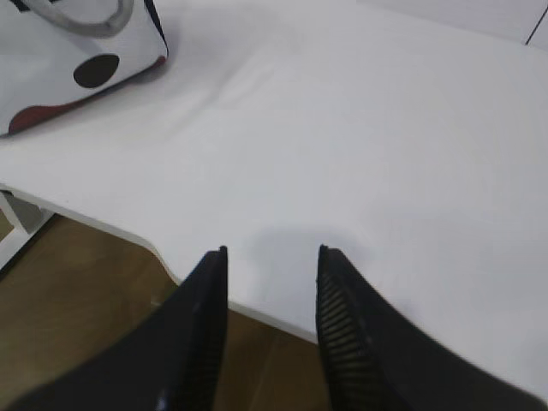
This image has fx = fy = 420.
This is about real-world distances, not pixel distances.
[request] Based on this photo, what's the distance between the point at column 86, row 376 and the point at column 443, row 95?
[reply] Somewhere around 22.3 inches.
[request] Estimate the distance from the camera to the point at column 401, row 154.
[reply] That's 18.6 inches.
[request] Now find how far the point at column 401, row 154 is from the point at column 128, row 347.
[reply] Estimated: 17.3 inches.
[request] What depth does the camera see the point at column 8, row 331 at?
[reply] It's roughly 41.0 inches from the lens.
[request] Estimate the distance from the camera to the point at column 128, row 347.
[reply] Roughly 2.9 inches from the viewpoint.
